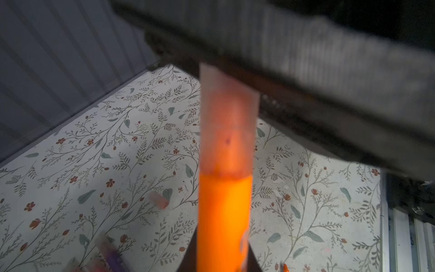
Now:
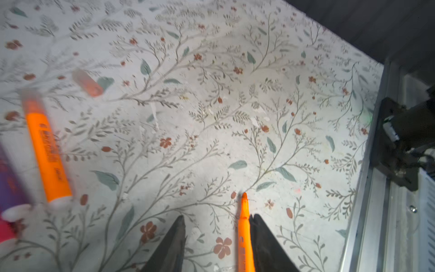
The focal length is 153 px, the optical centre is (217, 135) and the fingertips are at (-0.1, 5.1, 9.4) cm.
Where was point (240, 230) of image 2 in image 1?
out of view
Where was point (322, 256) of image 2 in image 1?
out of view
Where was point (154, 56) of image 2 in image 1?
[192, 158]
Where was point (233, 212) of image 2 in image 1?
out of view
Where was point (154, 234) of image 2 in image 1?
out of view
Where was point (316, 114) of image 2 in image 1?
[326, 168]
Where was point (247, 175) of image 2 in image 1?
[283, 245]
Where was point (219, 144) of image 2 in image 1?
[255, 223]
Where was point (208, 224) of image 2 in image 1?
out of view
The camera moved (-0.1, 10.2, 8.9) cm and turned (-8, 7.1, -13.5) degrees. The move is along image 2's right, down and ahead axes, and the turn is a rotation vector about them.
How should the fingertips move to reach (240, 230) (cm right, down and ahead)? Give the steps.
In image 1: out of view, so can't triangulate
Depth ≈ 15.5 cm
Right of the camera ≈ 2.3 cm
Down from the camera ≈ 8.9 cm
From the fingertips = (right, down, depth) − fingertips = (2.3, 8.9, 15.5) − (-0.1, 5.1, 9.4) = (2.4, 3.8, 6.1) cm
Between the fingers? no
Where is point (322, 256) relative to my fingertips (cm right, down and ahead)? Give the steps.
In image 1: out of view, so can't triangulate
Depth ≈ 16.9 cm
Right of the camera ≈ 11.7 cm
Down from the camera ≈ 12.4 cm
From the fingertips = (right, down, depth) − fingertips = (11.7, 12.4, 16.9) − (-0.1, 5.1, 9.4) = (11.8, 7.3, 7.5) cm
Between the fingers? no
